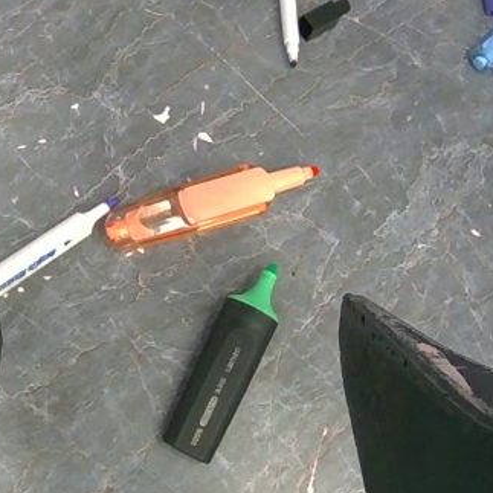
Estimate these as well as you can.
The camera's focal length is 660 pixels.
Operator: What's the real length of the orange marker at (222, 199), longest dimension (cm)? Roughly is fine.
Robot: Maybe 12 cm.
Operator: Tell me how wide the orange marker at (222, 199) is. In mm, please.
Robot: Something like 25 mm.
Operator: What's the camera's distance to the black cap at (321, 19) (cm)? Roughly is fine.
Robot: Estimated at 38 cm.
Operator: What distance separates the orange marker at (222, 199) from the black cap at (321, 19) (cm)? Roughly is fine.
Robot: ~13 cm
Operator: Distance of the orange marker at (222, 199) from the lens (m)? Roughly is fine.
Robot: It's roughly 0.33 m from the lens.
